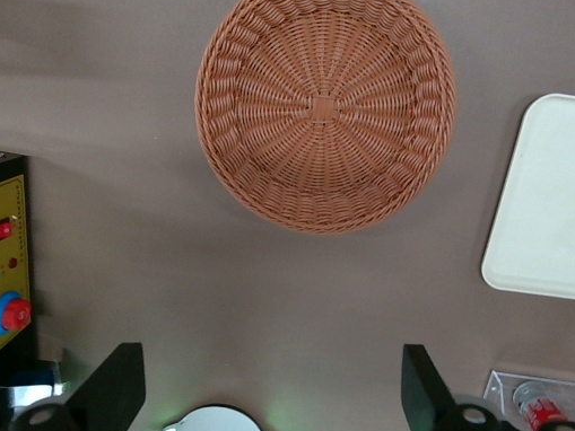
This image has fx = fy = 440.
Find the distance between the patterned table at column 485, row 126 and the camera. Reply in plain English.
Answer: I can't tell, because I don't see any patterned table.
